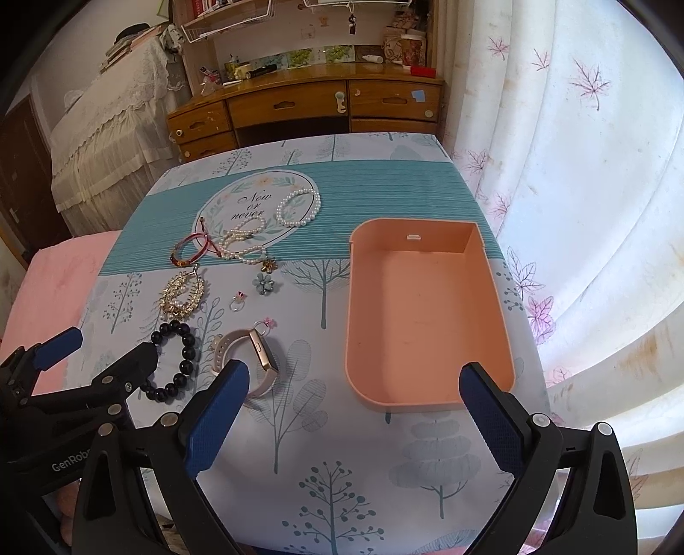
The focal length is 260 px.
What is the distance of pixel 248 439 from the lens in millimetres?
190

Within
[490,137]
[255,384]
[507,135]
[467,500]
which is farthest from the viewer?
[490,137]

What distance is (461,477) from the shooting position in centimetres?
16.2

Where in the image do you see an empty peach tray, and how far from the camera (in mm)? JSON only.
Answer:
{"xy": [428, 312], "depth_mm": 248}

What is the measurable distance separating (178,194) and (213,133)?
73.1 cm

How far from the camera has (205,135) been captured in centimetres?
87.9

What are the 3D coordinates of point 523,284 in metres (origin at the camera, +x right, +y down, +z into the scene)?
(0.311, -0.017, 0.404)

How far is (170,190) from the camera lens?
17.12 inches

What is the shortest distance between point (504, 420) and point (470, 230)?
0.765 ft

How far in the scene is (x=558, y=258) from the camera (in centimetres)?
31.1

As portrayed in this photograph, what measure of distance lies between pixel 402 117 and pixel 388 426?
1.010 metres

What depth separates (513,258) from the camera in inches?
15.98

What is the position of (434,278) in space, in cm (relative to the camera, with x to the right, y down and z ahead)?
(8.8, -1.6, 26.9)

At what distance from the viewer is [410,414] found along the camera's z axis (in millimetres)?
198

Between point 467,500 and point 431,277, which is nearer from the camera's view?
point 467,500

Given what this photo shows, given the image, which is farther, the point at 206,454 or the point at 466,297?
the point at 466,297

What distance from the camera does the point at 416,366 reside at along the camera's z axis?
0.221 m

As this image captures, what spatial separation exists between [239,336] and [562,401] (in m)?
0.354
